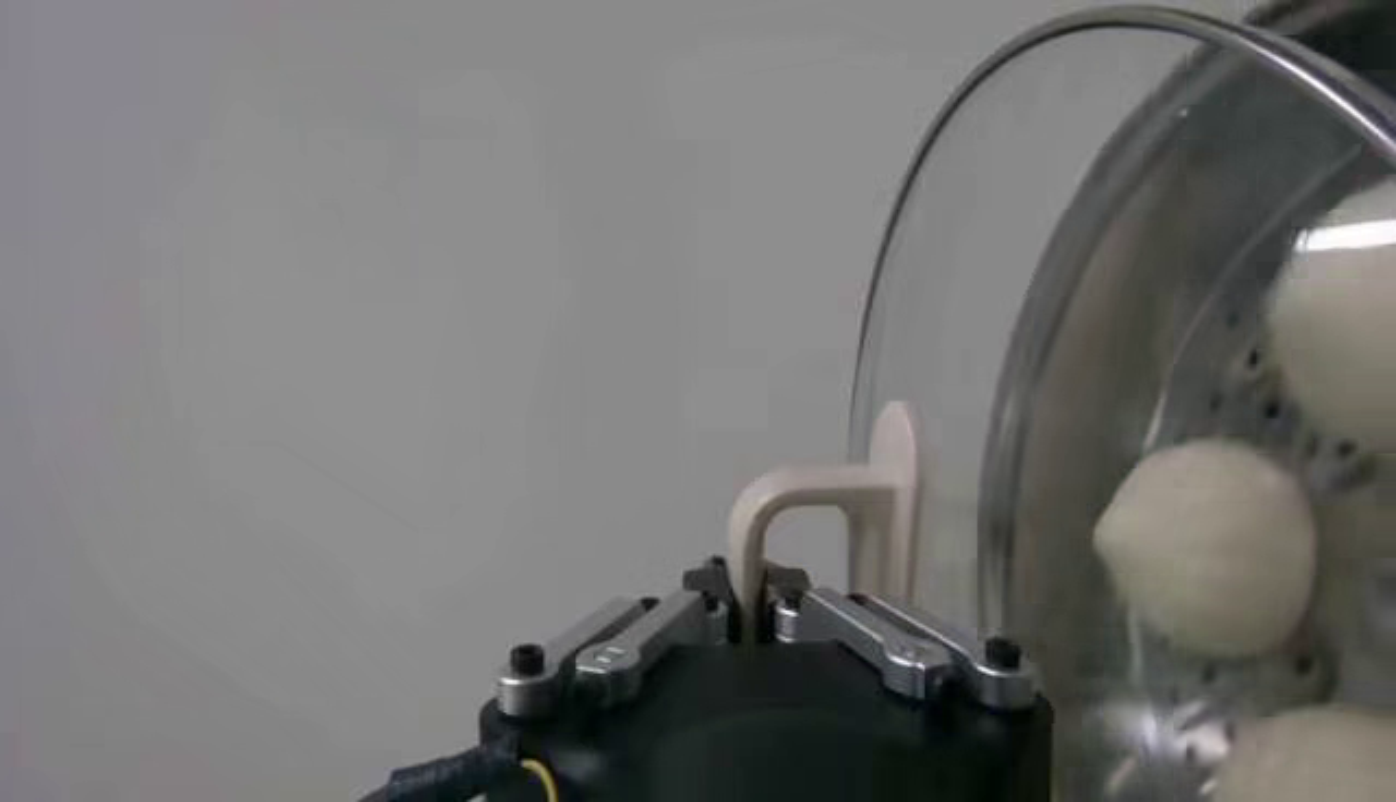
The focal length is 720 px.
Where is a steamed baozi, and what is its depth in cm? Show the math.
Pixel: (1207, 545)
Endpoints: (1155, 630), (1276, 462)
Size in the image = sqrt((1276 - 1155)**2 + (630 - 462)**2) = 207 px
Physical size ~ 7.6 cm
Distance from the camera = focal length * physical size / size in the image = 720 * 7.6 / 207 = 26.4 cm
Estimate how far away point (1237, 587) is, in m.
0.251
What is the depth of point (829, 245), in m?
0.513
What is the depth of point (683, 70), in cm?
50.8
